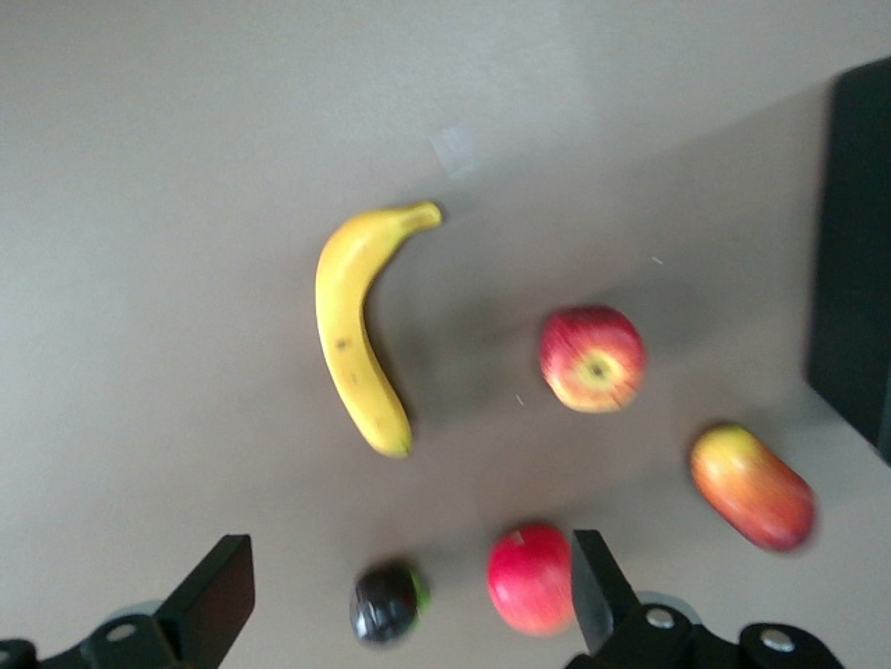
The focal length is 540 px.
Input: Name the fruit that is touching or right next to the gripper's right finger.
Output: A red apple
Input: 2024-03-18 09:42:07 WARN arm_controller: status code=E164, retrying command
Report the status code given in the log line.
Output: The status code is E164.
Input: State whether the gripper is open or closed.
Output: Open
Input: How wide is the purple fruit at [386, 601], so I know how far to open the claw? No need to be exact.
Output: 6 cm
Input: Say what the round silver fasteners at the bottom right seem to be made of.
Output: Metal
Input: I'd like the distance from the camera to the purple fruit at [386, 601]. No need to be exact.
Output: 44 cm
